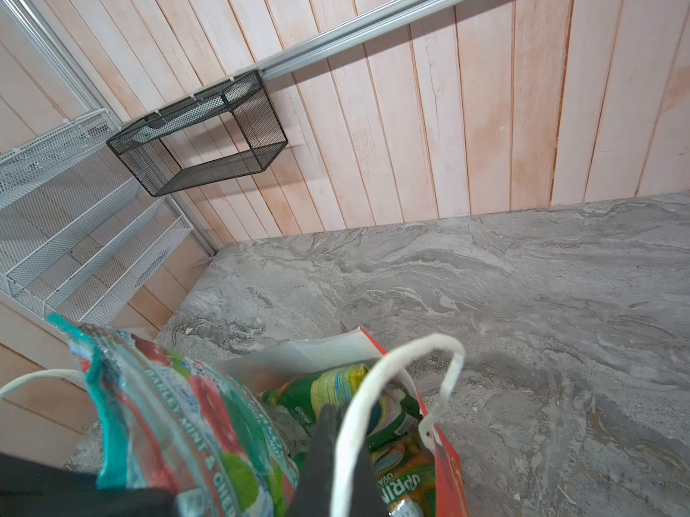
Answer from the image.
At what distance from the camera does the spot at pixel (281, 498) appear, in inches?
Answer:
5.4 in.
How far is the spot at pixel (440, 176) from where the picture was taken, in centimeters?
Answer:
58.7 cm.
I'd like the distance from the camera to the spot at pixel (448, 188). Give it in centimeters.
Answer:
60.0 cm.
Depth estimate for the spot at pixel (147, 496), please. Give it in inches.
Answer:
3.7 in.
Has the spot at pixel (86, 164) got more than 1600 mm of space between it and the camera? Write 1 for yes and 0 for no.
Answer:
0
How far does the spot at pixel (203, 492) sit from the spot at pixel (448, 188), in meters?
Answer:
0.599 m.
